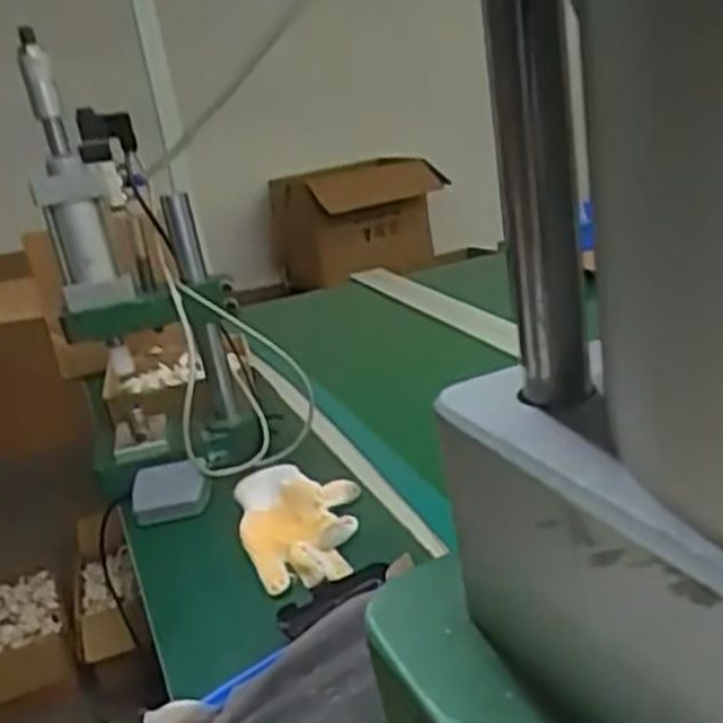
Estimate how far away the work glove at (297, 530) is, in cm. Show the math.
Edge pixels: (277, 464), (277, 597)
Physical size ~ 13.0 cm
Size in pixels = 597 - 464 = 133 px
Focal length ~ 880 px
Depth = focal length * physical size / size in pixels = 880 * 13.0 / 133 = 86.0 cm
